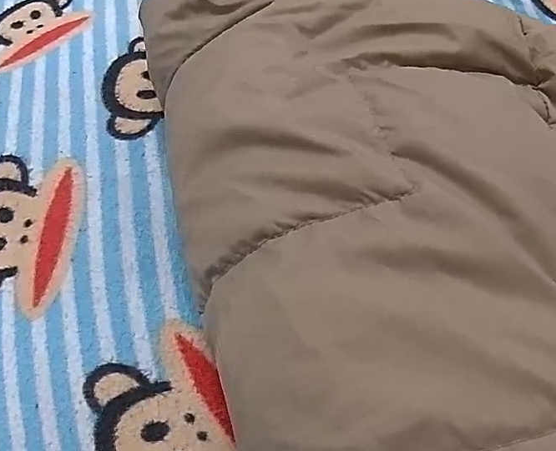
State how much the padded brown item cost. I can't tell its price from the photo.
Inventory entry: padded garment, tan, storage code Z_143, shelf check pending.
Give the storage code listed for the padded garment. Z_143
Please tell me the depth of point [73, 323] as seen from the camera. 208mm.
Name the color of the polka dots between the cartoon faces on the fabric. There are no polka dots between the faces; the fabric has blue and white stripes.
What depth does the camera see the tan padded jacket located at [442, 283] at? 132mm.
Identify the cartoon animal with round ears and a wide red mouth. A monkey
